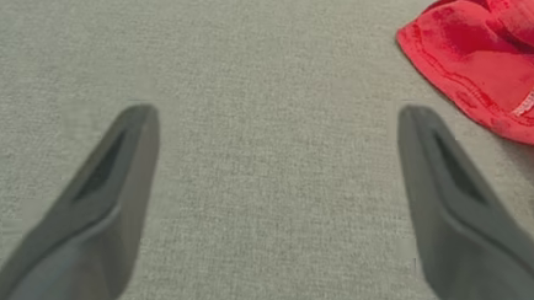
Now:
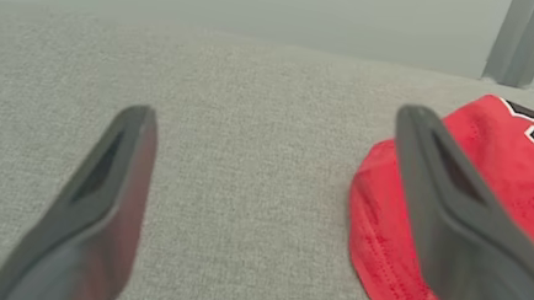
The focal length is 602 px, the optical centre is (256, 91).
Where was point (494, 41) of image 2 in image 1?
out of view
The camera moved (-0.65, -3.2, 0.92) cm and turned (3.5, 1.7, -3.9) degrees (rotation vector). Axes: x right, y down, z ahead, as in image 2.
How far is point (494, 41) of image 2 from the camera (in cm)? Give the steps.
Same point in image 1: out of view, so can't triangulate
Depth by eye ≈ 82.8 cm
